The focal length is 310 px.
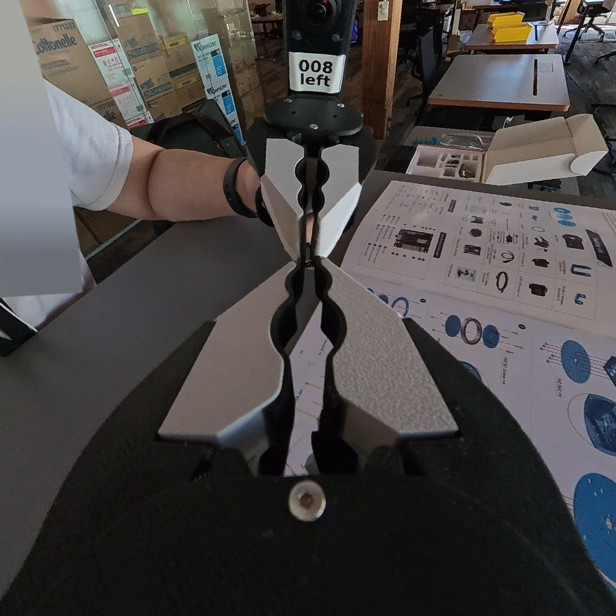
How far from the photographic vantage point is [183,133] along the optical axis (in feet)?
4.444

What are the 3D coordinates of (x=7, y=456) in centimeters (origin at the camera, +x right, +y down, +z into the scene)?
(-21.4, 10.4, 22.9)

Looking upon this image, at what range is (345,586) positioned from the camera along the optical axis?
0.145 feet

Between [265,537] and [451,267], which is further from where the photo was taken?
[451,267]

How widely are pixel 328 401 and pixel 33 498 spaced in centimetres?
24.6

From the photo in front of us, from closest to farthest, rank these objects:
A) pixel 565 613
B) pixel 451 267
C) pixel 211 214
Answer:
pixel 565 613 → pixel 451 267 → pixel 211 214

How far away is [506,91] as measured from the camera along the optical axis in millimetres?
1800

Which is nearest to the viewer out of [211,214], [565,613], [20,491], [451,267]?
[565,613]

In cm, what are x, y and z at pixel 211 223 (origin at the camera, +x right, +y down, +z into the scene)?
(-12.8, -11.3, 40.0)

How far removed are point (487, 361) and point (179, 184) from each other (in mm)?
382

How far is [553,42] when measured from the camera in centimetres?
248.5

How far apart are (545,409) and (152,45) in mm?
3293

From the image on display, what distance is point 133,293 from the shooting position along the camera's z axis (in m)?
0.326

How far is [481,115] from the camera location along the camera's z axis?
73.83 inches

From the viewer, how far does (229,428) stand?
67 mm

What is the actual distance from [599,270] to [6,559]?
0.470m

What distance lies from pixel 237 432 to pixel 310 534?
0.083ft

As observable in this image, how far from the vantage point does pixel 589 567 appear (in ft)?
0.159

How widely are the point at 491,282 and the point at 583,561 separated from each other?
26.8 centimetres

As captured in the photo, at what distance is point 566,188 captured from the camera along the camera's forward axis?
3.865ft

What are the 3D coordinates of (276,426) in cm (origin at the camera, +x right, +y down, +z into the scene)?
(-0.7, 2.8, 7.5)

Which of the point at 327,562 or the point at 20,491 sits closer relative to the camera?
the point at 327,562
